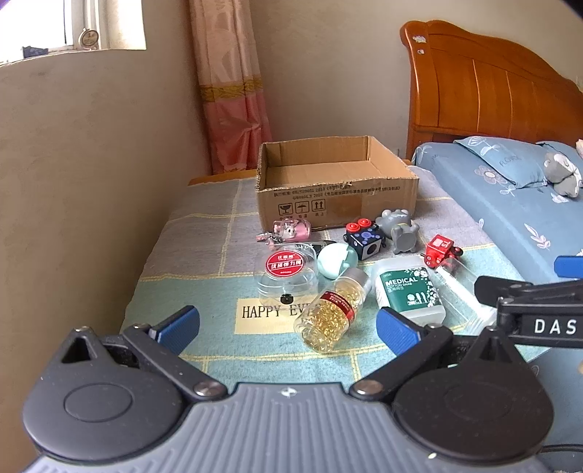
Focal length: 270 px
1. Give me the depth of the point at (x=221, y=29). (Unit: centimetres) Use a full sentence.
The depth of the point at (x=221, y=29) is 67.1 centimetres.
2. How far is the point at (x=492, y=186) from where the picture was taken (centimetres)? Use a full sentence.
In camera coordinates, the point at (x=492, y=186) has a depth of 74.8 centimetres.
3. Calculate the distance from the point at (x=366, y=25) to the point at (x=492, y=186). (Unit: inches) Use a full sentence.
The direct distance between the point at (x=366, y=25) and the point at (x=492, y=186) works out to 36.1 inches.
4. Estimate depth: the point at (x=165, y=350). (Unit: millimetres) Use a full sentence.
Seen from the camera, the point at (x=165, y=350) lies at a depth of 78 millimetres.
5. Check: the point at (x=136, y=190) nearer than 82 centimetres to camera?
Yes
